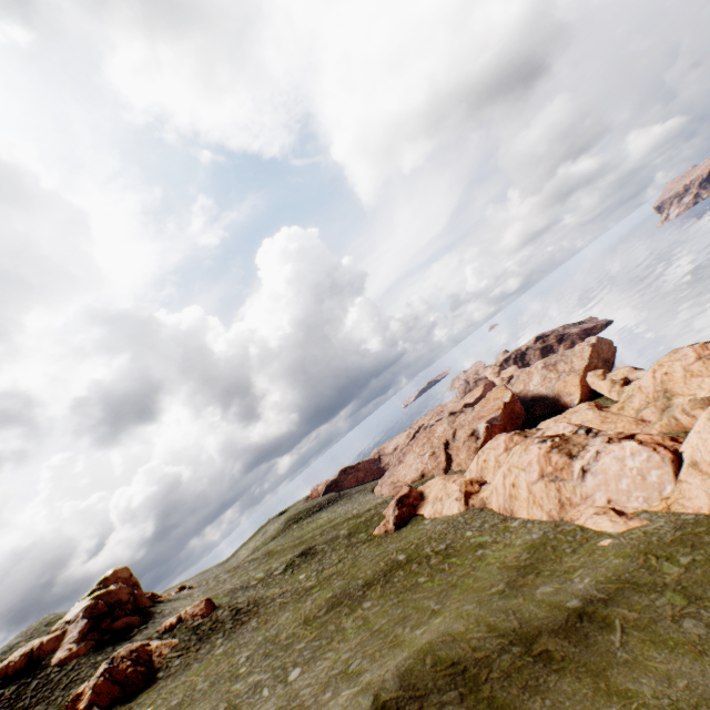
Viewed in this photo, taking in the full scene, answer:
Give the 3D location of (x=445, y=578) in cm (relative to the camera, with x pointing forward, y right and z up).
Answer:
(2859, 728, -1801)

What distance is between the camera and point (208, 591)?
50.9 metres

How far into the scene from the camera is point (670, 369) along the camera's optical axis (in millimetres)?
45750

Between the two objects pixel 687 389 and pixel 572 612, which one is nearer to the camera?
pixel 572 612

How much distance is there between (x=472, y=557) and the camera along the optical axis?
99.5 feet

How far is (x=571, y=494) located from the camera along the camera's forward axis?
30.5 m

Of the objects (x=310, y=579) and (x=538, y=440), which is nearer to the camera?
(x=538, y=440)

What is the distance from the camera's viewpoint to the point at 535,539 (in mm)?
27984

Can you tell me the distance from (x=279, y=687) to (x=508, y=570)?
16.7 m

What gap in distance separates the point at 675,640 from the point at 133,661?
40.4 metres

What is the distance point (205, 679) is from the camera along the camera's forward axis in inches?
1104

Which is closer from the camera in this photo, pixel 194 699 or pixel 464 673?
pixel 464 673

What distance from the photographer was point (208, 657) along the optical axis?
104 feet

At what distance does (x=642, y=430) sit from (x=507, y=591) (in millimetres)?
32716

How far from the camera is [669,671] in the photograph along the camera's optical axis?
12.4m

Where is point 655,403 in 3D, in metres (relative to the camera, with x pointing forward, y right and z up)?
(44.94, 37.99, -6.11)

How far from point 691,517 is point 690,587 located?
336 inches

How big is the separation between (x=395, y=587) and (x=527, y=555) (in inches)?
450

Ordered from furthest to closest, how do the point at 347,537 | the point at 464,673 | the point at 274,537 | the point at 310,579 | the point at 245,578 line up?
the point at 274,537
the point at 347,537
the point at 245,578
the point at 310,579
the point at 464,673

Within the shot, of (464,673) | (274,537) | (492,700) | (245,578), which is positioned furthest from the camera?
(274,537)

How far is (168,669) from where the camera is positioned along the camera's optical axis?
103 ft

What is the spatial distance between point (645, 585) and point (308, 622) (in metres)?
25.2

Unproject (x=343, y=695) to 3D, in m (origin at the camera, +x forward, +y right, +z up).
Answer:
(16.47, -0.54, -15.77)
